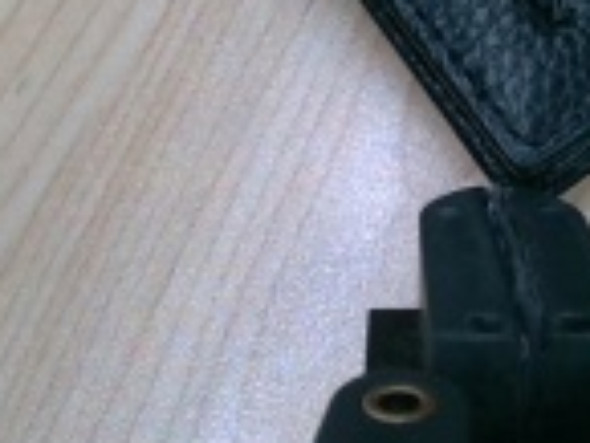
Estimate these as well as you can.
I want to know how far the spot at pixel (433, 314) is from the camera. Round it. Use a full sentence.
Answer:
The distance between the lens and the spot at pixel (433, 314) is 8cm.
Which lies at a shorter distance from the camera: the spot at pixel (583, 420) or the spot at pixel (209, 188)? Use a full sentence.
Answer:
Of the spot at pixel (583, 420) and the spot at pixel (209, 188), the camera is closer to the spot at pixel (583, 420).
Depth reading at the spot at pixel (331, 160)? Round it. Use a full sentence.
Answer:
The spot at pixel (331, 160) is at a depth of 12cm.
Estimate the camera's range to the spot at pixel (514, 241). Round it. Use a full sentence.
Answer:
The depth of the spot at pixel (514, 241) is 8cm.
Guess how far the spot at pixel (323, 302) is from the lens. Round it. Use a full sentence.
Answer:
The distance between the lens and the spot at pixel (323, 302) is 12cm.
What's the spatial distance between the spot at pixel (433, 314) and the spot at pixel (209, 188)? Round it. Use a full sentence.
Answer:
Between the spot at pixel (433, 314) and the spot at pixel (209, 188), the distance is 5cm.
